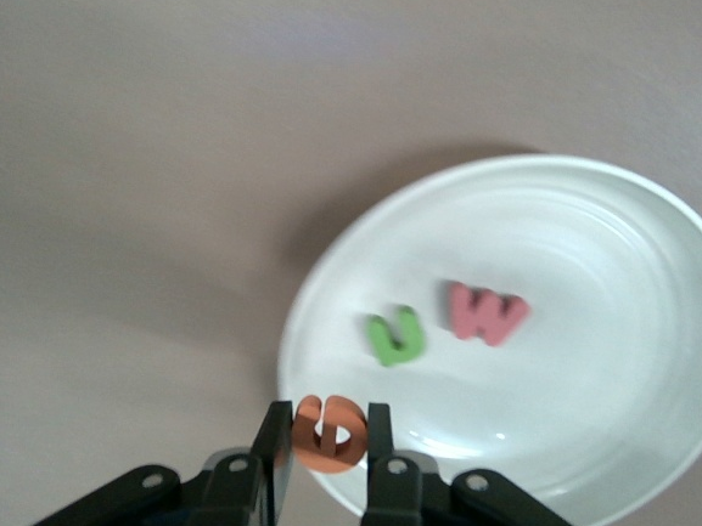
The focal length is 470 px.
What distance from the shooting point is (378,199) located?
7.84 inches

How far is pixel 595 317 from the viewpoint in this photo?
21.4cm

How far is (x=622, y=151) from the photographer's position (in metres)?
0.191

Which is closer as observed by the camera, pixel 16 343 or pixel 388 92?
pixel 388 92

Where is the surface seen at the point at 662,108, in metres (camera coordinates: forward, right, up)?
(0.185, 0.126, 0.062)

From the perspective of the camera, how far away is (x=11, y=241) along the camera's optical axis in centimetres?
20.7

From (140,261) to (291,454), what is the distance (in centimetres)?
11.1

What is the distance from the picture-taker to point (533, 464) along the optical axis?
0.243 meters

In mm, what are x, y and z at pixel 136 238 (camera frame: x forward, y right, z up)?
(206, -93, 11)

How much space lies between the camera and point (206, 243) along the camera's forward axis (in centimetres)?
20.7

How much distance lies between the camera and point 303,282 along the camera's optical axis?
0.213 metres

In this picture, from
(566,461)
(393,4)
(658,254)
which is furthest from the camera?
(566,461)

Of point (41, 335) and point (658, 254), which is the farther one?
point (41, 335)

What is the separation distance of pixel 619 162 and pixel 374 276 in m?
0.114

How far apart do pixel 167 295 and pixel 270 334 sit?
0.164 feet

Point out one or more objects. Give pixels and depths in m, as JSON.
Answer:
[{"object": "beige plate", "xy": [604, 368], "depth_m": 0.224}]

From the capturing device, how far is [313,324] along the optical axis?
204 millimetres

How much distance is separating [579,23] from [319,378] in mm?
181
